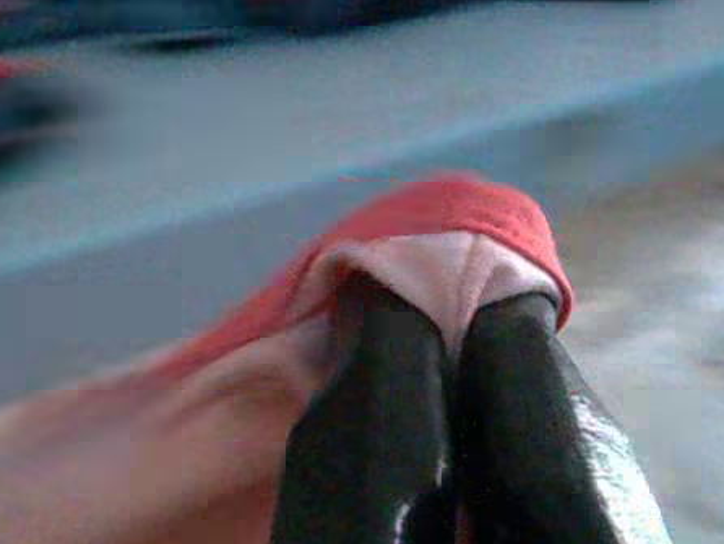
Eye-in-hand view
Q1. is the spot at column 331, row 262 further away than 0.05 m from cam
Write 1 for yes and 0 for no.
A1. 1

Q2. If you measured straight from the spot at column 494, row 452 to the spot at column 465, row 241 with a ruler, what would you get (meters)?
A2. 0.027 m

Q3. What's the z-distance of the spot at column 179, row 239 from the camera (meters)?
A3. 0.166 m

Q4. Camera distance of the spot at column 530, row 332 (meters)?
A4. 0.070 m

Q5. From the camera, how far is the spot at column 494, row 452 (meters)?
A5. 0.061 m

